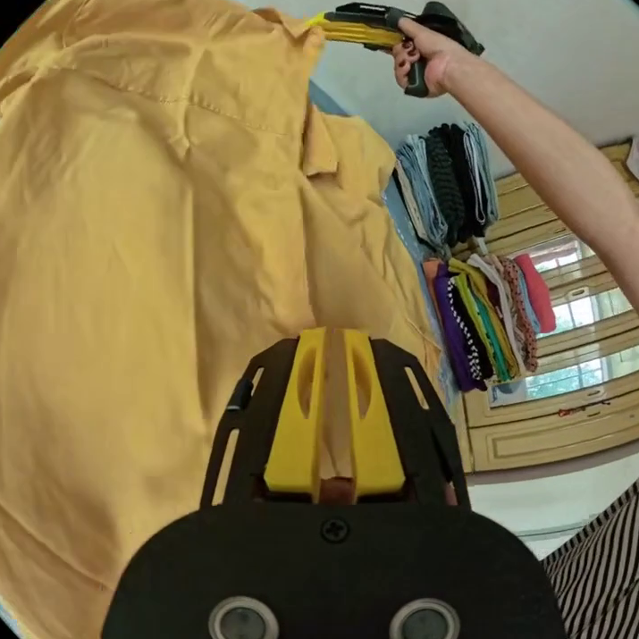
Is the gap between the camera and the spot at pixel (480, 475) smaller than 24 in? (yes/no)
No
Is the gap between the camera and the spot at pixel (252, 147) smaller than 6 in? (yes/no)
No
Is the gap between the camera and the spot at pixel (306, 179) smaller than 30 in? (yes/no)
Yes
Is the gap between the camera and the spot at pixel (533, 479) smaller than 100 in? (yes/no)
Yes
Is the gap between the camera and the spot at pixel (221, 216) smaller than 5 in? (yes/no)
No
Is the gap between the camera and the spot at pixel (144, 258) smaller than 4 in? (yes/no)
No
